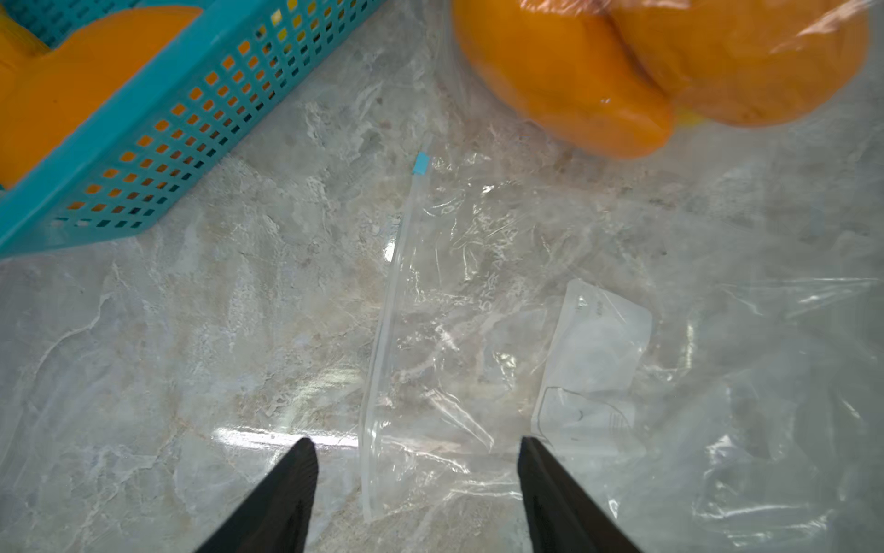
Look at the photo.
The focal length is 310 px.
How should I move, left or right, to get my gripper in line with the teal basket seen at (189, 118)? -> Left, as far as I can tell.
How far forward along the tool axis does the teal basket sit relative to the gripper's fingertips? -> Estimated 111mm.
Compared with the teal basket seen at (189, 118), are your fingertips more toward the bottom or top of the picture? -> The fingertips are nearer the bottom of the picture than the teal basket seen at (189, 118).
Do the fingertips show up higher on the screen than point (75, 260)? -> No.
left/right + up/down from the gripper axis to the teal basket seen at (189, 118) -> It's 121mm to the left and 85mm up.
